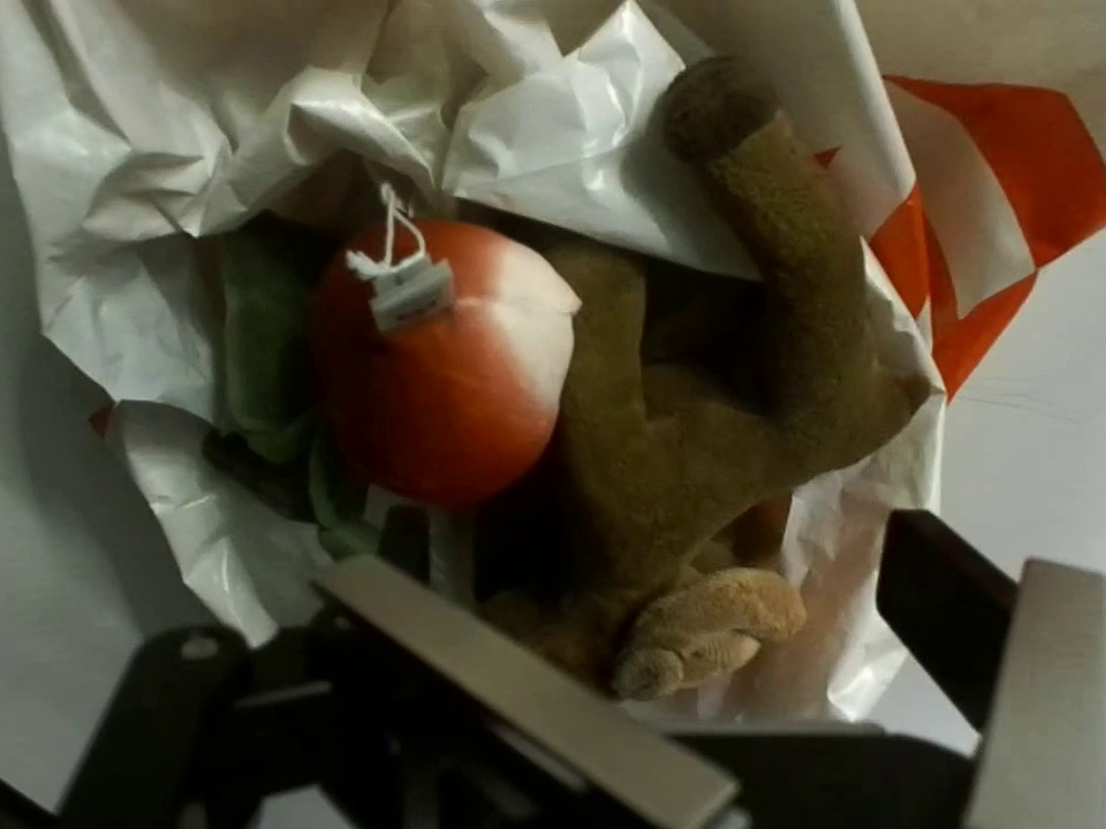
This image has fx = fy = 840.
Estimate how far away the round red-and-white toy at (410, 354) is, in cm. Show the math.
True size ≈ 6.8 cm
Edge pixels: (310, 332), (562, 389)
Apparent size = √((562 − 310)² + (389 − 332)²) = 258 px
Distance = focal length × true size / apparent size = 840 × 6.8 / 258 = 22.1 cm
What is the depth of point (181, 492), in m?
0.312
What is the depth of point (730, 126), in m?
0.202
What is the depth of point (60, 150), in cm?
21.4
